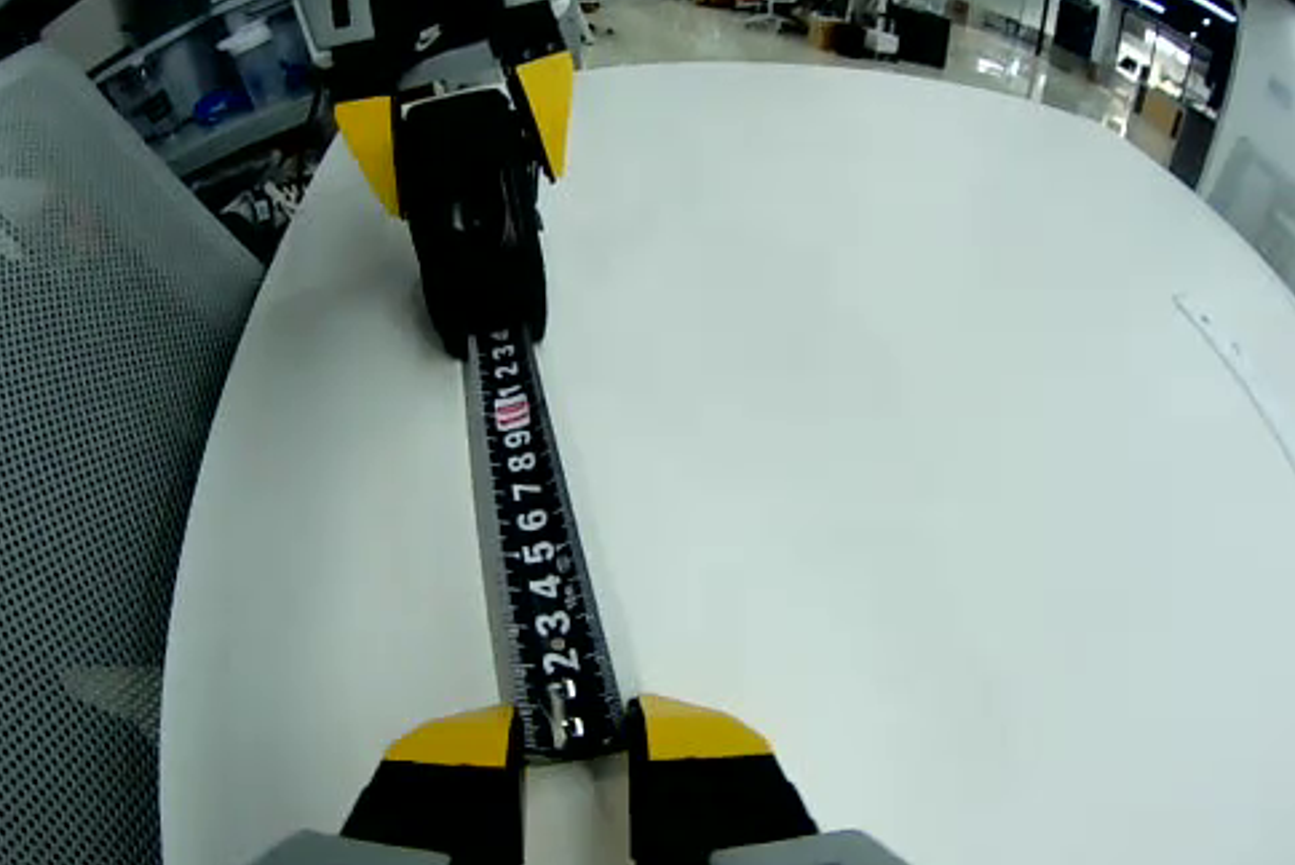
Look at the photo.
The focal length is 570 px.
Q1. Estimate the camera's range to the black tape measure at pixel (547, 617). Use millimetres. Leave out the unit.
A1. 129

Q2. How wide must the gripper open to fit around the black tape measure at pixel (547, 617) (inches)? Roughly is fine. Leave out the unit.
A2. 1

